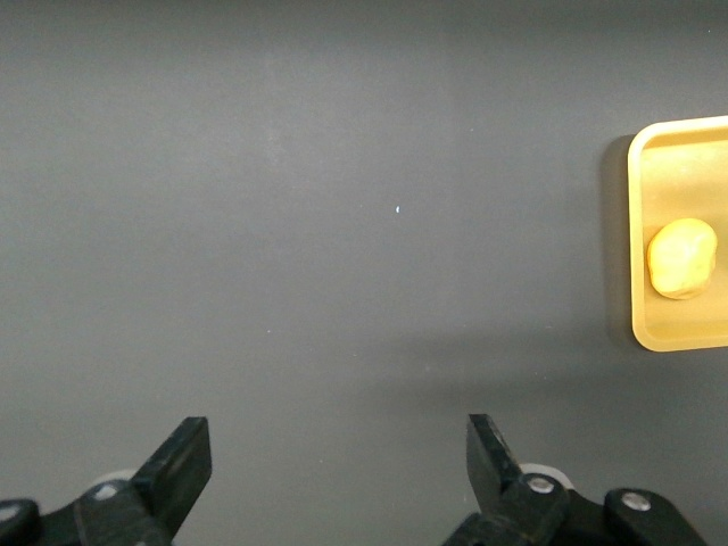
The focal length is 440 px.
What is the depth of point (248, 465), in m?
0.568
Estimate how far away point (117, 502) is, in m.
0.101
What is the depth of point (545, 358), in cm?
54.6
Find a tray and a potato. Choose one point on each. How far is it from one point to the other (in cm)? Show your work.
Tray: pixel (683, 330), depth ≈ 52.9 cm
Potato: pixel (681, 257), depth ≈ 47.9 cm
Gap in the image plane ≈ 9.4 cm
Depth gap = 52.9 - 47.9 = 5.0 cm
Distance = √(gap in the image plane² + depth gap²) = √(9.4² + 5.0²) = 10.6 cm
